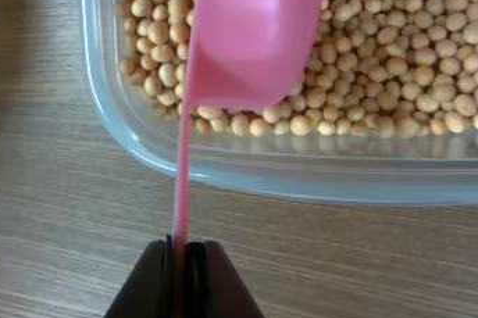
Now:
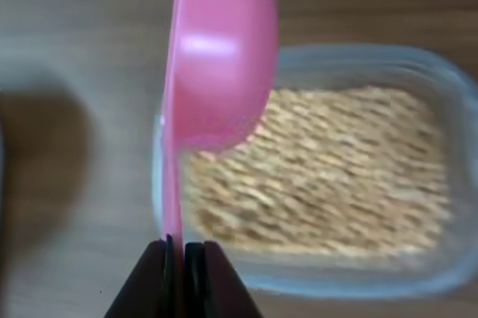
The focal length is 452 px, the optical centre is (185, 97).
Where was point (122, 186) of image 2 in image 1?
[74, 51]
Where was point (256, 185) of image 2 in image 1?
hidden
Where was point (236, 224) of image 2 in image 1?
hidden
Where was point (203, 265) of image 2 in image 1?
on the gripper
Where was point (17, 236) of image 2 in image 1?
out of view
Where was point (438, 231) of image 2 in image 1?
out of view
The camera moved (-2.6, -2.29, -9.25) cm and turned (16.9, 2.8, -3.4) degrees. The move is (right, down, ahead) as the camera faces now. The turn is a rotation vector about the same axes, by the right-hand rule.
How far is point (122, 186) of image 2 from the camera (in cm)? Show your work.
Match in image 1: (74, 51)
Lens distortion: small
Without the rotation = (74, 51) rotated by (-16.9, -2.8, 3.4) degrees = (48, 178)
Shift in x = 48 - 122 = -74 px
Pixels from centre = 48 - 185 = -137 px
Depth = (focal length × move right - pixels from centre × move ahead) / shift = (452 × (-2.6) - (-137) × (-9.25)) / (-74) = (-1175.2 - 1267.25) / (-74) = -2442.45 / (-74) = 33.0 cm
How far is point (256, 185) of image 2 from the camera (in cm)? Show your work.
Match in image 1: hidden, so can't triangulate
Depth ≈ 26.3 cm
